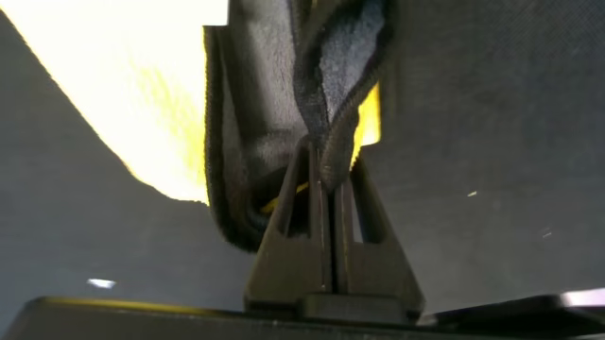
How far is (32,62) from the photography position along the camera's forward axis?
6.43 inches

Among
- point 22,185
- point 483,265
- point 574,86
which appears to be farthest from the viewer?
point 483,265

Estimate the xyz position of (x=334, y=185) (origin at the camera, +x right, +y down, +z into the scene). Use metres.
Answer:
(0.013, 0.006, 0.106)

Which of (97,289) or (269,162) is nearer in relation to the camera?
(269,162)

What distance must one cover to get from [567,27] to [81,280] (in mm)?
370

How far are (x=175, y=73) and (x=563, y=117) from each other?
0.222m

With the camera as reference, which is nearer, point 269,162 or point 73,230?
point 269,162

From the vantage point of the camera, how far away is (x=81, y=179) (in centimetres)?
20.1

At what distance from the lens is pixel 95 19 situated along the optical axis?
0.135m

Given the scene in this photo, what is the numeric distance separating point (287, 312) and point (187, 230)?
16.5cm

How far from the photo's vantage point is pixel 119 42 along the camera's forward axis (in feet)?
0.468

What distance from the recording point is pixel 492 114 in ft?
0.586

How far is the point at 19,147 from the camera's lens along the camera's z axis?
18.9cm

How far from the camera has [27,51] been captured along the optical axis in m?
0.160

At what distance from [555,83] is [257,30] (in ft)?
0.548

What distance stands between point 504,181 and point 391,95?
103 mm

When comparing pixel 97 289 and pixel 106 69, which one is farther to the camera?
pixel 97 289

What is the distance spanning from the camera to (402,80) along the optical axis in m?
0.168

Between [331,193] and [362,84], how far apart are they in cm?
4.2

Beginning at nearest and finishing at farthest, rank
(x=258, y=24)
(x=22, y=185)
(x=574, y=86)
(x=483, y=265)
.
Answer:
(x=258, y=24) < (x=574, y=86) < (x=22, y=185) < (x=483, y=265)

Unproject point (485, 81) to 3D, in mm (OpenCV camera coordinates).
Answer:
(105, -49, 169)

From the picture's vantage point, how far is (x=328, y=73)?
0.117 m

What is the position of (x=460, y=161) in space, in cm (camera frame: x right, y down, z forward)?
(10.5, -0.4, 19.5)
